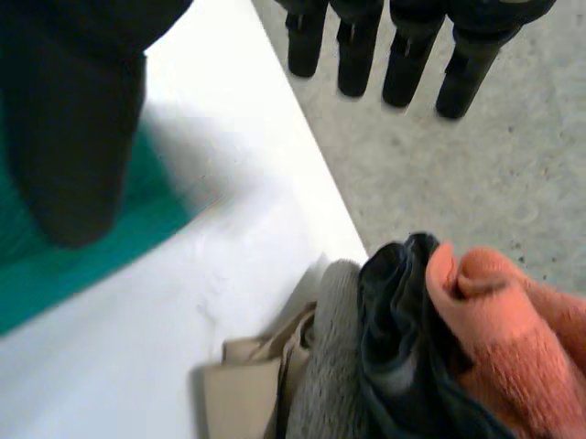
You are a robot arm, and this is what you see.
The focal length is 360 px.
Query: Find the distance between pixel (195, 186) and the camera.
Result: I'd estimate 9.5in.
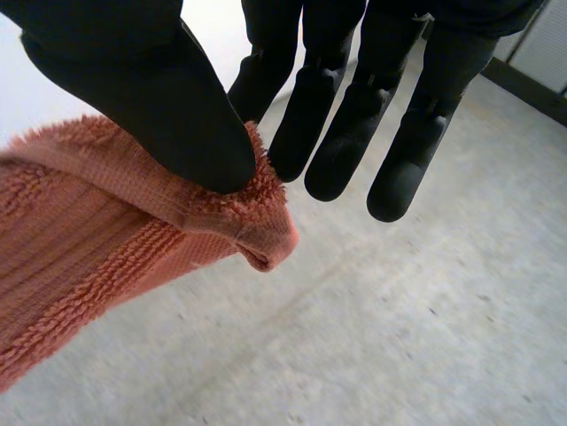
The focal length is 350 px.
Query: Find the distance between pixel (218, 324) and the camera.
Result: I'd estimate 30.8in.
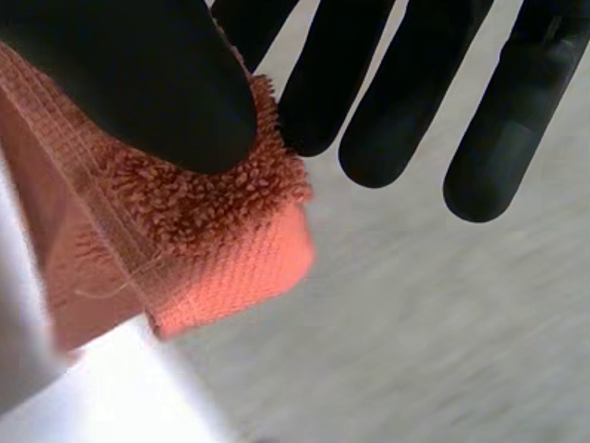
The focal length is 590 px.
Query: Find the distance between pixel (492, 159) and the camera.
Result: I'd estimate 4.7in.
